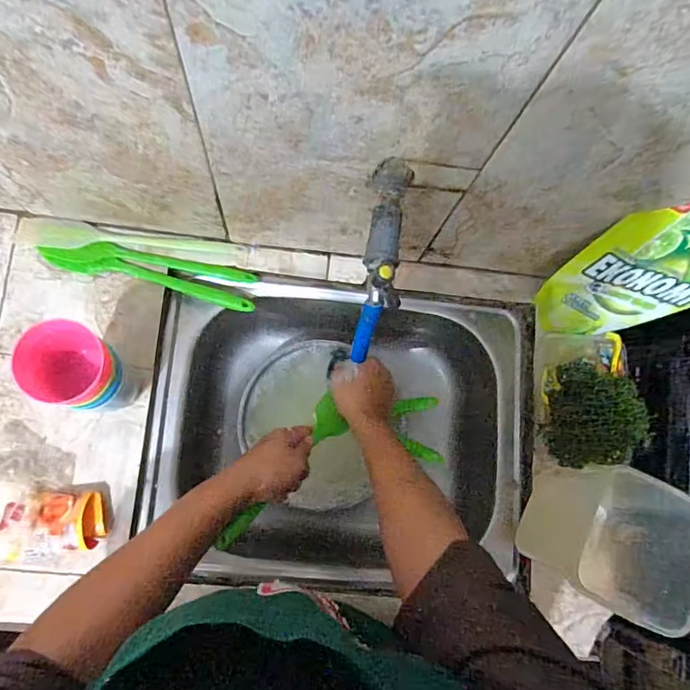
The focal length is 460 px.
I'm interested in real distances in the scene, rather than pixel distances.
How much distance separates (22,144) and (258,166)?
22.5 centimetres

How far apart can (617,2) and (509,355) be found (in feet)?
1.415

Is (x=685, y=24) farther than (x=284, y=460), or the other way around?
(x=284, y=460)

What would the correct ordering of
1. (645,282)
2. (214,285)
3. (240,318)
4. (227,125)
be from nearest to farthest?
(227,125) < (645,282) < (214,285) < (240,318)

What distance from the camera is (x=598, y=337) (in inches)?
24.61

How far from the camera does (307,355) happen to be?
692mm

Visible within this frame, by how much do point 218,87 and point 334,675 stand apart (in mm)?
429

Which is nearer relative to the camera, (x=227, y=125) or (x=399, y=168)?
(x=227, y=125)

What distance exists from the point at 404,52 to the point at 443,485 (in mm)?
538

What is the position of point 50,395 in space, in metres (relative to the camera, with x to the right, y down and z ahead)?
(-0.269, 0.047, 0.407)

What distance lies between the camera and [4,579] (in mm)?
495

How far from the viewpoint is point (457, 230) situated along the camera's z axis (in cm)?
55.3

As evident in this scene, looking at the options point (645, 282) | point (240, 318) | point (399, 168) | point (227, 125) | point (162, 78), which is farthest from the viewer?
point (240, 318)

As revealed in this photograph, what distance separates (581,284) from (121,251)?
56.8cm

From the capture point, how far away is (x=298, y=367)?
68.7 cm

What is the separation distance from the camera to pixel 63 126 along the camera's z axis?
42.4 centimetres

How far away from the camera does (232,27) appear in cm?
31.7

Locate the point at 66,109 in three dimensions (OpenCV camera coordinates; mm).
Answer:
(-236, -196, 401)

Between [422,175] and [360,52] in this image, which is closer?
[360,52]

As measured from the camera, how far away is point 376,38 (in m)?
0.320

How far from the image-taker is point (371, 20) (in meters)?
0.308

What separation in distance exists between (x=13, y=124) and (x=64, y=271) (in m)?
0.193

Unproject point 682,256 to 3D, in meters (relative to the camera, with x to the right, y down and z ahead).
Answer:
(0.349, -0.088, 0.512)
